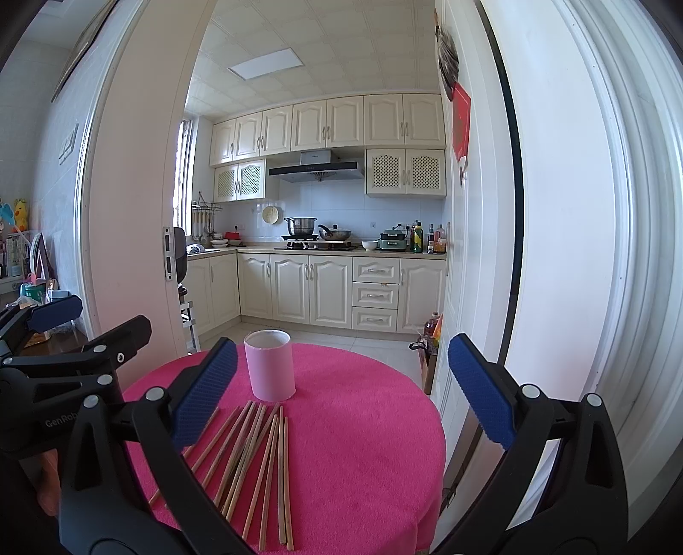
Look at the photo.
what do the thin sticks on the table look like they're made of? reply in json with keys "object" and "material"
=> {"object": "sticks", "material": "wood or bamboo"}
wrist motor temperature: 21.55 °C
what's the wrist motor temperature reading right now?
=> the wrist motor temperature is 21.55 °C.
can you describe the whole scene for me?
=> a gripper with two dark jaws is over a round table, where a bunch of thin sticks lie near a pale pink cup. past an open doorway there's a kitchen with cream cabinets, a stove with pans on it and a dark range hood above. some bottles stand on the counter to the right of the stove.
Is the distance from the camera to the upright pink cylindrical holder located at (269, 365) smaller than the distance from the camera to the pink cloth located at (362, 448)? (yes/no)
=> no
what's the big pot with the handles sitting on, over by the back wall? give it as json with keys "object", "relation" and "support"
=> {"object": "pot", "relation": "on", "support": "stove"}
